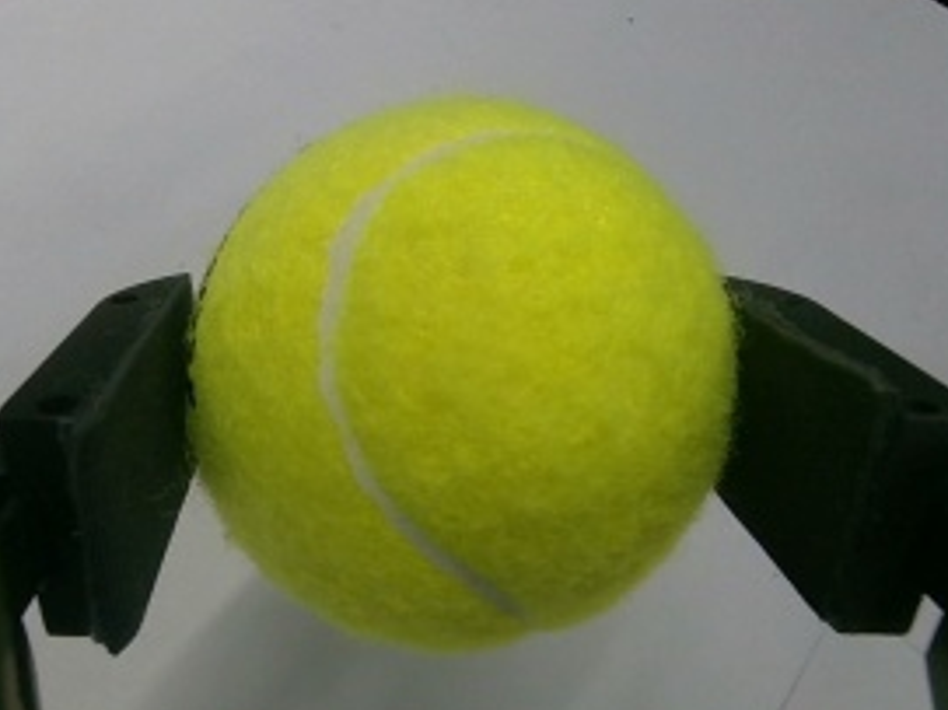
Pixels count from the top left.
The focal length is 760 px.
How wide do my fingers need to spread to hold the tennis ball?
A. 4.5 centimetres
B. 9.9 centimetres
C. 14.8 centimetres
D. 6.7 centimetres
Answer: D. 6.7 centimetres
